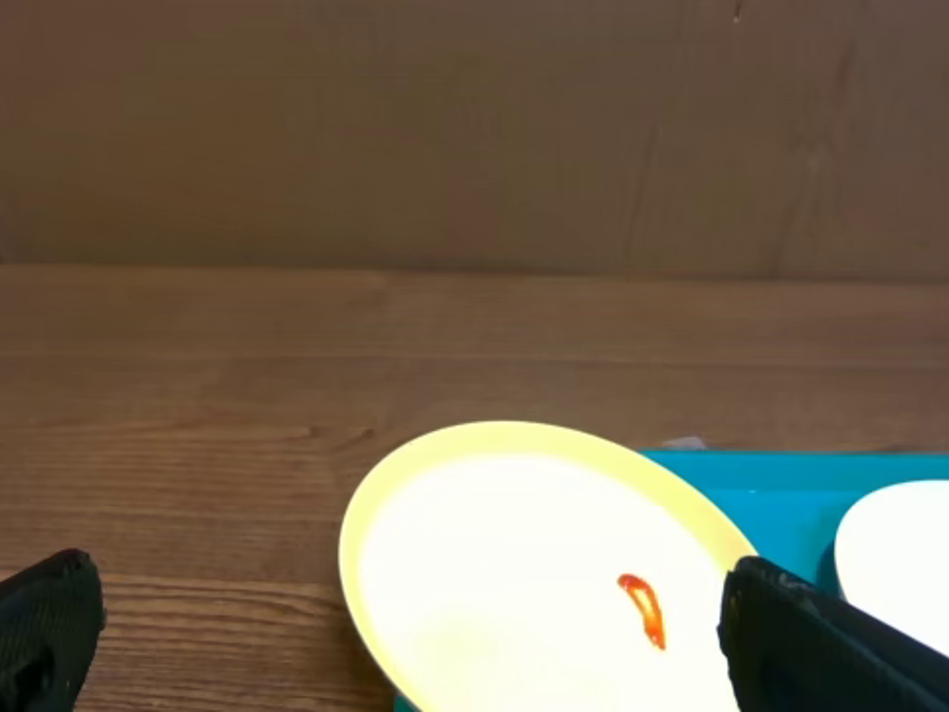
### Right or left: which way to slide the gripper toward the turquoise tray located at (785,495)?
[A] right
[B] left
A

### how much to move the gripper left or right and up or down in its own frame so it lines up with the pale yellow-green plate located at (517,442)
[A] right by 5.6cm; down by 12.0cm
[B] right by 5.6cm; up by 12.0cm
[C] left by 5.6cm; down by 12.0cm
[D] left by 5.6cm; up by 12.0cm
A

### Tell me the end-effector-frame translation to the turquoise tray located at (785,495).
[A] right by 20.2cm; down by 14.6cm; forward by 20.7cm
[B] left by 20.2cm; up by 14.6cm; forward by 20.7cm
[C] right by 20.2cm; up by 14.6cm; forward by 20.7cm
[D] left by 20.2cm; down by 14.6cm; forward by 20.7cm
A

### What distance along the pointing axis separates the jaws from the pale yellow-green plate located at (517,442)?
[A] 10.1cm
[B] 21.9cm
B

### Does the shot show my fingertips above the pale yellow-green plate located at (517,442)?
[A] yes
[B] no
B

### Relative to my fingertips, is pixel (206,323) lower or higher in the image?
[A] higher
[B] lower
A

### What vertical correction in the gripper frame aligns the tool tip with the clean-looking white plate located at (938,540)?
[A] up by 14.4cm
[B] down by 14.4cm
B

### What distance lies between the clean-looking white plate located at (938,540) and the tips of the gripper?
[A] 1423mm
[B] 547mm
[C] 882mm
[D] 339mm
D

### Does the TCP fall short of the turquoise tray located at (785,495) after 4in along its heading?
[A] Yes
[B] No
A

